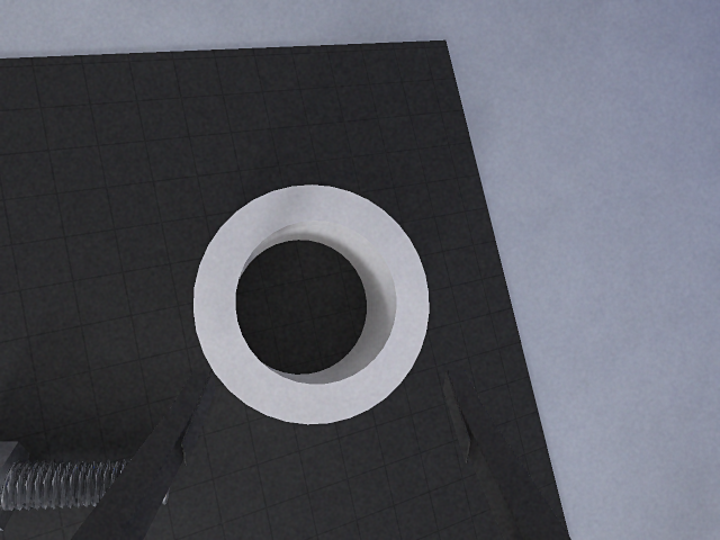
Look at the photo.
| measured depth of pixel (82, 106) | 235 mm |
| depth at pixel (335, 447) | 250 mm |
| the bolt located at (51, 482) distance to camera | 191 mm |
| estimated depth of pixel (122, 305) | 229 mm |
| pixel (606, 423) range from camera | 306 mm |
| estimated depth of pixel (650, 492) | 310 mm |
